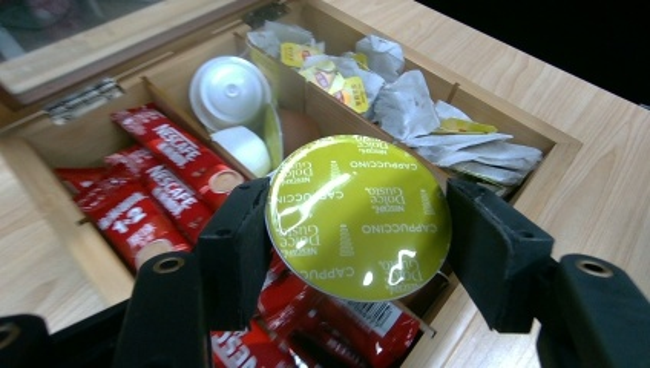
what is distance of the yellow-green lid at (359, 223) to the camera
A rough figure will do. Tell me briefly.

Close to 8 centimetres.

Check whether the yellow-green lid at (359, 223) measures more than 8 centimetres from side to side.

no

